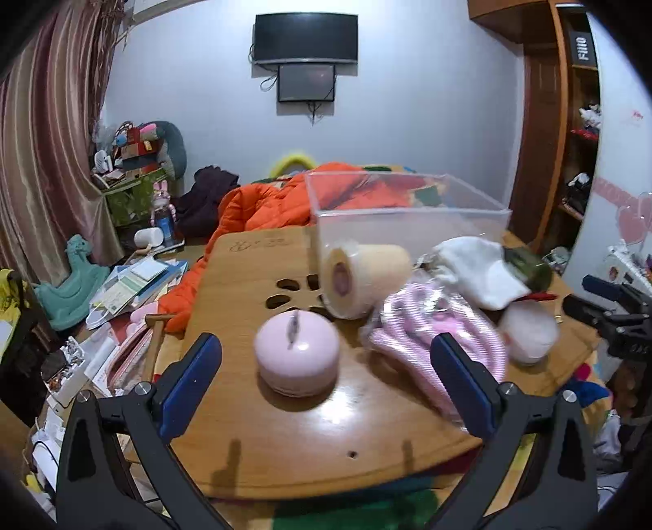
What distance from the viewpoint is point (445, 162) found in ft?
6.240

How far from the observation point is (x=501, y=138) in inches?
69.86

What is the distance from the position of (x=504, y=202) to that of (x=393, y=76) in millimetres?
1751

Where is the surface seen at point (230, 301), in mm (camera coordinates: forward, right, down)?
(239, -97, 39)

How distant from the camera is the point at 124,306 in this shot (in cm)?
52.0

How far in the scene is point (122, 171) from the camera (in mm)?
1224

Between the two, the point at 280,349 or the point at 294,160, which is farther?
the point at 294,160

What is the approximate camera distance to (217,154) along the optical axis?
1634mm

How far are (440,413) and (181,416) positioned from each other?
0.161 m

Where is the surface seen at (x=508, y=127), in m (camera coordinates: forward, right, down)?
(1.704, 1.811, -1.344)

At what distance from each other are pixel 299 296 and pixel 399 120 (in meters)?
1.929

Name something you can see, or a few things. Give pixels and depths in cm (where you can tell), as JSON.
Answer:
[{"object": "wooden lap table", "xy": [310, 428], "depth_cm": 13.8}, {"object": "wardrobe", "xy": [550, 122]}, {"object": "white pouch", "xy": [476, 269], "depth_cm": 22.1}, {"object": "clear plastic bin", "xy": [411, 221]}, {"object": "pink bagged rope", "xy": [407, 345]}, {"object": "orange quilt", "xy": [269, 204], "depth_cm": 49.1}]

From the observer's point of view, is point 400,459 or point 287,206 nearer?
point 400,459

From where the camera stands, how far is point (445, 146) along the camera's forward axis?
71.45 inches

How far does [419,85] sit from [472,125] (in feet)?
2.067

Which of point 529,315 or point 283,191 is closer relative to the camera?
point 529,315

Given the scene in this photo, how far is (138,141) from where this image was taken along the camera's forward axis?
116.7cm

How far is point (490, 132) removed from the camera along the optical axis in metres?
1.744
